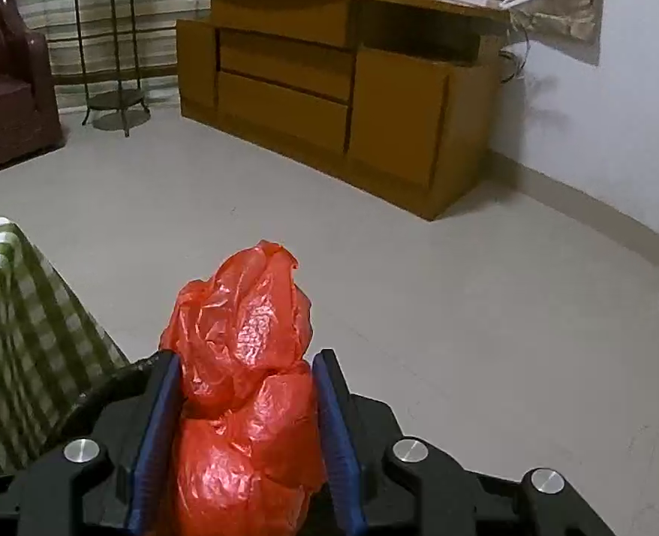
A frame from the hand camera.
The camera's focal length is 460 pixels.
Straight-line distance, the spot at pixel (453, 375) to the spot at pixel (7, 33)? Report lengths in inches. Around 83.5 in, point to point.
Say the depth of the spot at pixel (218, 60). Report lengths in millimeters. Around 1639 mm.
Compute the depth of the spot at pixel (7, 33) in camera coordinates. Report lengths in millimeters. 1471 mm, roughly.
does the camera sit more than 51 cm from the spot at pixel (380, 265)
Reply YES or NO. YES
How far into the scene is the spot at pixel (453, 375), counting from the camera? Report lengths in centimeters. The camera is 93.6 cm from the spot at pixel (453, 375).
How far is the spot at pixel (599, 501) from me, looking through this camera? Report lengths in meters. Roughly 0.696 m.
